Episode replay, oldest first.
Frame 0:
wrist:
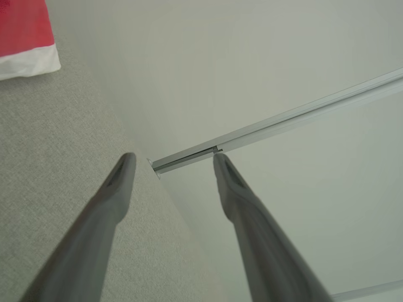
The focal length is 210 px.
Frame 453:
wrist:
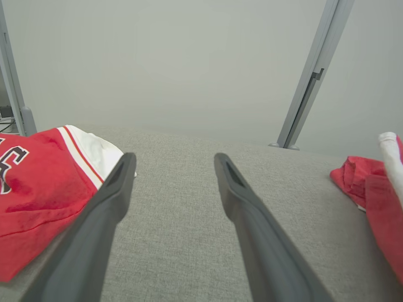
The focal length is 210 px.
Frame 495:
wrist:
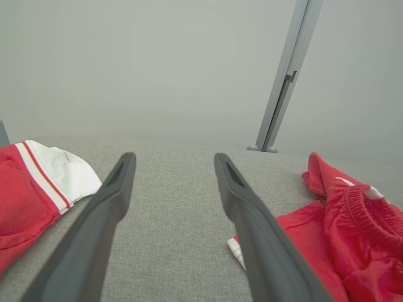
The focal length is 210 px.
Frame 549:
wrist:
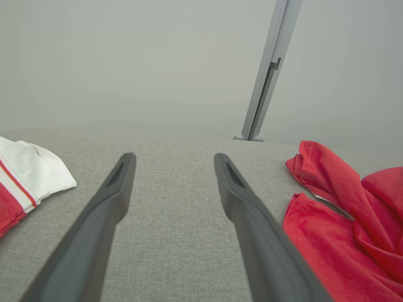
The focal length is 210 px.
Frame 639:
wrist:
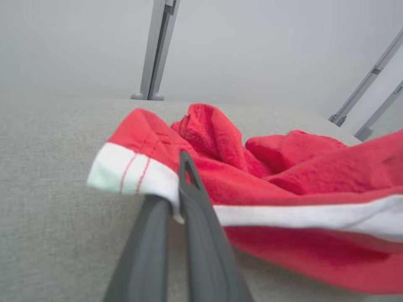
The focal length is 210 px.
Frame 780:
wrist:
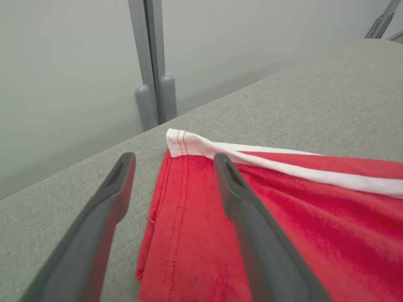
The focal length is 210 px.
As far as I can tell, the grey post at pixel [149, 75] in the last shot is 446 mm from the camera.
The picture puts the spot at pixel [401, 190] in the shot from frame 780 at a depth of 177 mm.
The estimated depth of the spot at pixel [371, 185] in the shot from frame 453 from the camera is 276 mm.
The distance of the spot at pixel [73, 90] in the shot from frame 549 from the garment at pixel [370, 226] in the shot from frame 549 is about 760 mm.
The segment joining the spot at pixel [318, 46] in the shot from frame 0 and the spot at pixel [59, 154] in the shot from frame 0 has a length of 697 mm.
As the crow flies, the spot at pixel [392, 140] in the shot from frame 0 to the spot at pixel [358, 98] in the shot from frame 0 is 224 mm.
